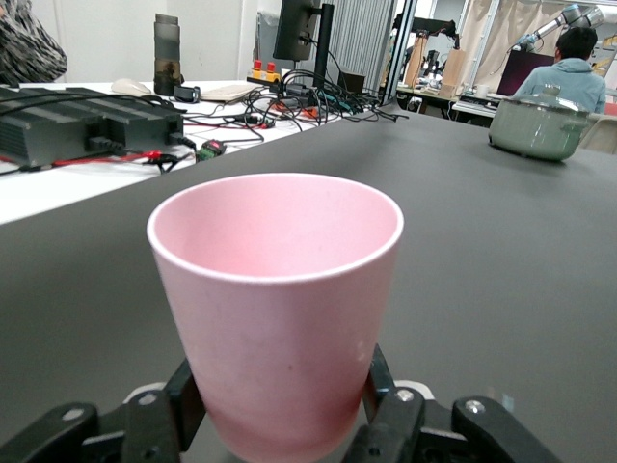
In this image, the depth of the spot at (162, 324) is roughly 25.4 centimeters.
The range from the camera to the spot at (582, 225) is 59.1 centimeters.
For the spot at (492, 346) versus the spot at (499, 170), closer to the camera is the spot at (492, 346).
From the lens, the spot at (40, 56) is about 132.9 centimeters away.
